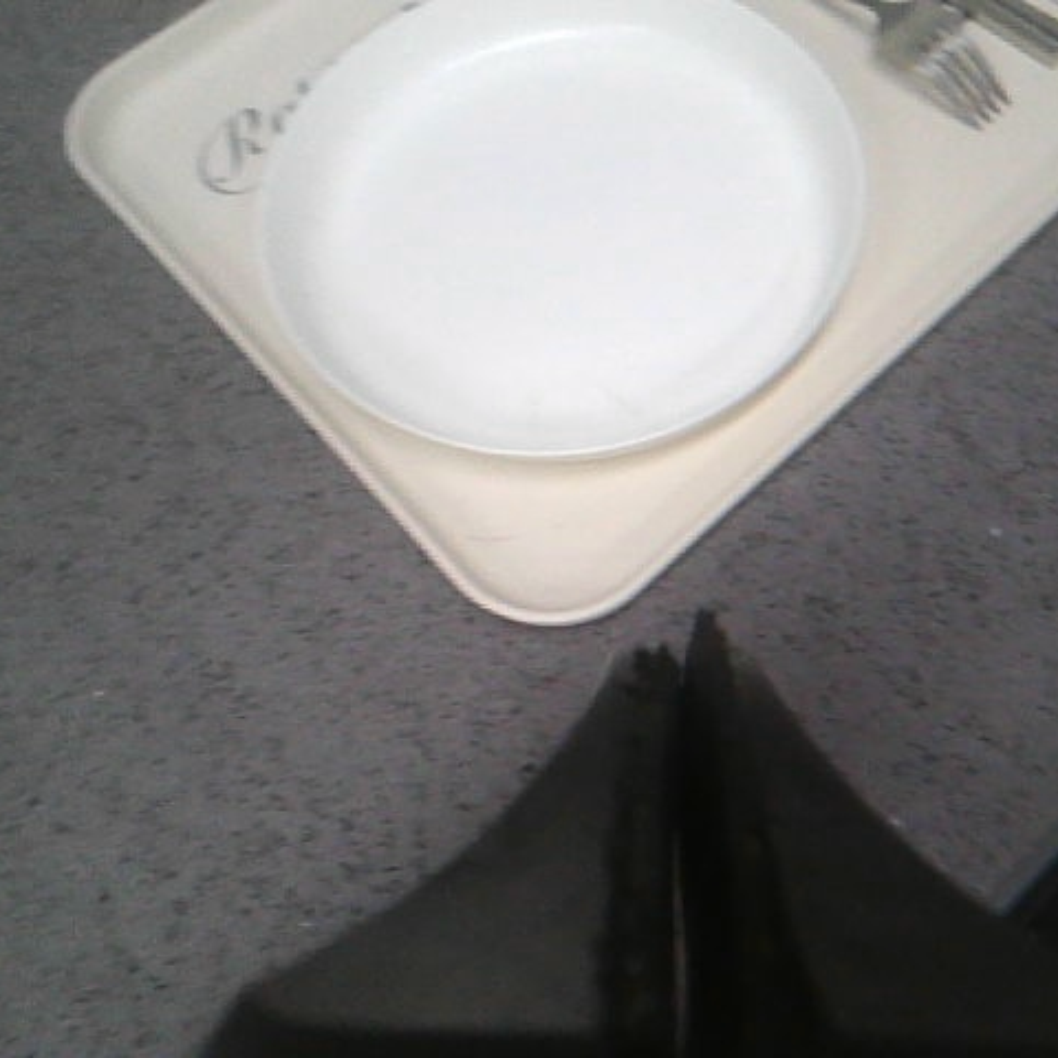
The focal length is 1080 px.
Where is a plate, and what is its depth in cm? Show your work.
Position in the image: (560, 225)
Edge pixels: (261, 228), (860, 228)
Size in pixels = 860 - 261 = 599 px
Actual size ≈ 18.3 cm
Depth = focal length · actual size / size in pixels = 1080 · 18.3 / 599 = 33.0 cm
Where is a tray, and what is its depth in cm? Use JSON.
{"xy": [173, 131], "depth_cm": 37.8}
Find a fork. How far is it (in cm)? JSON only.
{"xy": [922, 42], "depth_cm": 37.1}
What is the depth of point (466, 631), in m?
0.293
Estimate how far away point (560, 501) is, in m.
0.306
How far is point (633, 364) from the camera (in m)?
0.322
